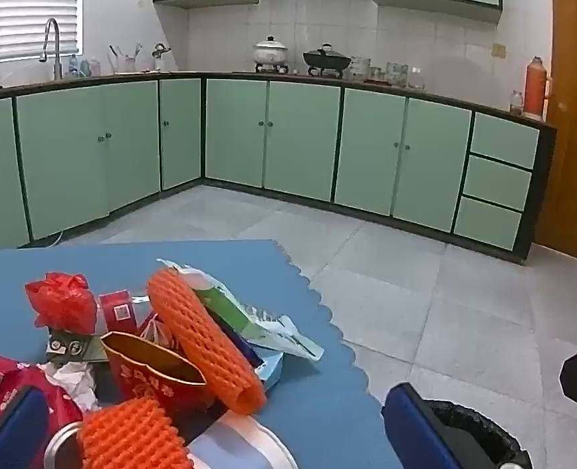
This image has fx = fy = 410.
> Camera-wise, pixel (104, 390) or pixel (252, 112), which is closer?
pixel (104, 390)
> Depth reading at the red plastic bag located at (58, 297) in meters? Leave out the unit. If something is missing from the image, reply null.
0.33
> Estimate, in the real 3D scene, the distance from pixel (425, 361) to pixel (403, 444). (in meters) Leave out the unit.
1.27
